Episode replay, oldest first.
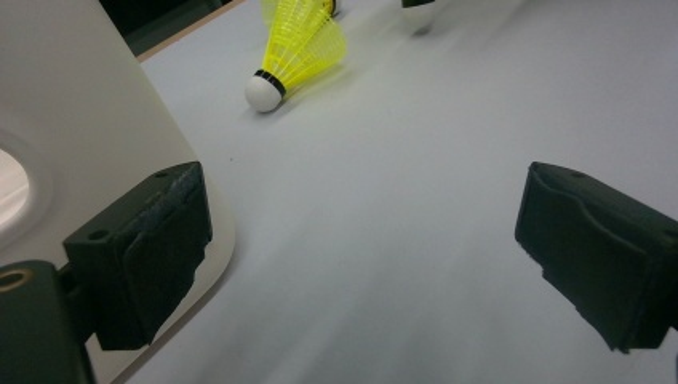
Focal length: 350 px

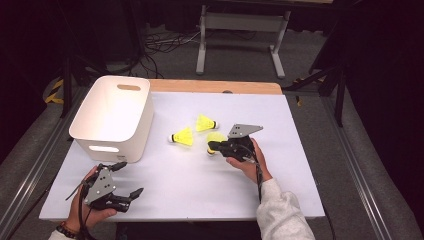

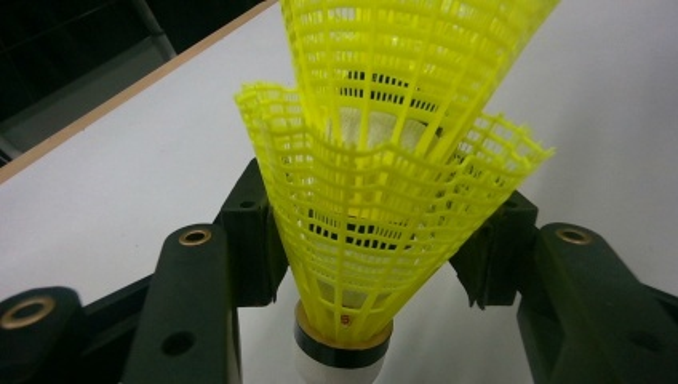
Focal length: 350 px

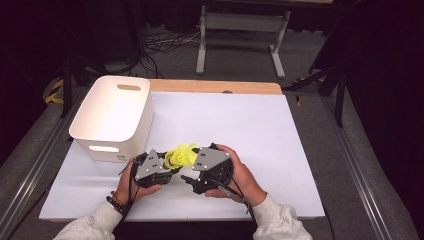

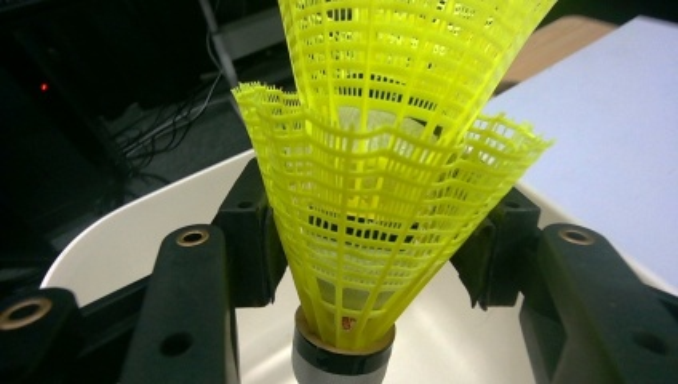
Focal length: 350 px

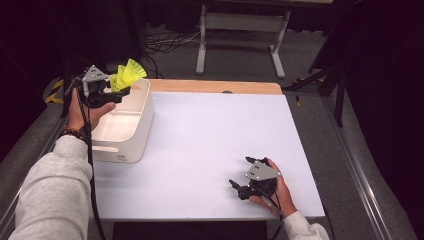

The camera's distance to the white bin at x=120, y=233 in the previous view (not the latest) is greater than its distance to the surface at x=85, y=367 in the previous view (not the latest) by 9.7 cm.
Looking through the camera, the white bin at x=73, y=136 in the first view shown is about 11.6 cm away.
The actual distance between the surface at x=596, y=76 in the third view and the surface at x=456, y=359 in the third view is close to 20.8 cm.
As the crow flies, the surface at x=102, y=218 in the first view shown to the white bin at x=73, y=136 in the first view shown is 6.7 cm.
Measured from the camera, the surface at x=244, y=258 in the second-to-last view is 8.3 cm away.
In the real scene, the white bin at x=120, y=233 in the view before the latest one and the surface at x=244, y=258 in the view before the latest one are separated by 11.0 cm, point to point.
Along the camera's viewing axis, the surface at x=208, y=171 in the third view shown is 23.9 cm out.
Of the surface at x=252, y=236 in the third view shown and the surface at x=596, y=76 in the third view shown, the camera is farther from the surface at x=596, y=76 in the third view shown.
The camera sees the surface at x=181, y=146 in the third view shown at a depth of 27.3 cm.
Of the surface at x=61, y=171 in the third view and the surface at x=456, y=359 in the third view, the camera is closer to the surface at x=456, y=359 in the third view.
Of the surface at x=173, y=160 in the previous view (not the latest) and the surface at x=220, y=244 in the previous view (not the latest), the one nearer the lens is the surface at x=220, y=244 in the previous view (not the latest).
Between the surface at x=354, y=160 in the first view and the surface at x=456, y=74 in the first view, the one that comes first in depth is the surface at x=354, y=160 in the first view.
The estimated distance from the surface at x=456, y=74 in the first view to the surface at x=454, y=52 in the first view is 3.2 cm.
